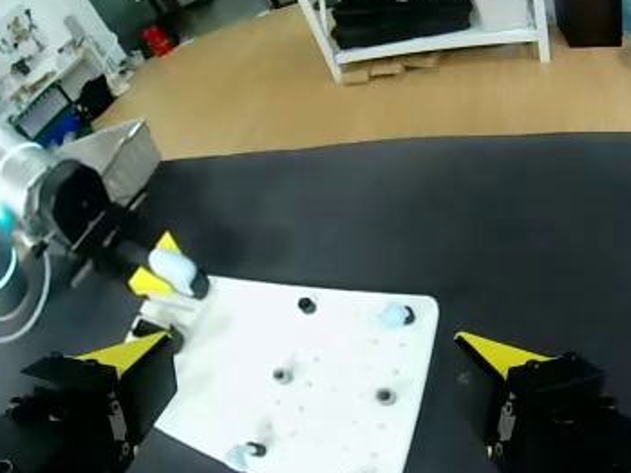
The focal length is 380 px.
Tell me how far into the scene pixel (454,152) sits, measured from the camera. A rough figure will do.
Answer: From the viewpoint of this photo, pixel (454,152) is 355 mm away.
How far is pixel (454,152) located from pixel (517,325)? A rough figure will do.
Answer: The distance separating pixel (454,152) and pixel (517,325) is roughly 189 mm.
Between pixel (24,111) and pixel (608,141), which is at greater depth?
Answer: Of pixel (24,111) and pixel (608,141), the one with the larger depth is pixel (24,111).
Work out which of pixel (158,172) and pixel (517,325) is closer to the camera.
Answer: Out of pixel (158,172) and pixel (517,325), closest to the camera is pixel (517,325).
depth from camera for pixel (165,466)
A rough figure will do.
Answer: The camera is separated from pixel (165,466) by 267 mm.
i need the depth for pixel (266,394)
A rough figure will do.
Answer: The photo places pixel (266,394) at a depth of 276 mm.
